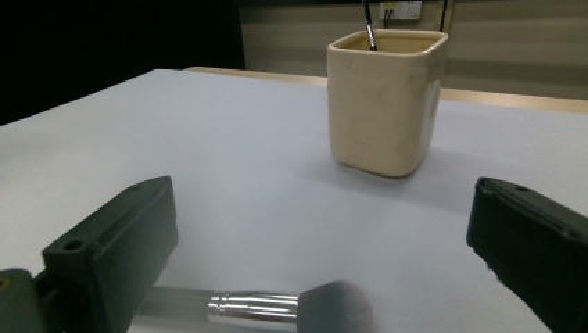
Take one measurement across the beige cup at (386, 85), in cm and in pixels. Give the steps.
Real size ≈ 13.2 cm
Edges: (383, 174), (388, 31)
Size in the image = √((388 − 383)² + (174 − 31)²) = 143 px
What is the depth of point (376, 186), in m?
0.260
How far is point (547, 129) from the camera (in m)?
0.311
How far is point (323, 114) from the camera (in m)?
0.392
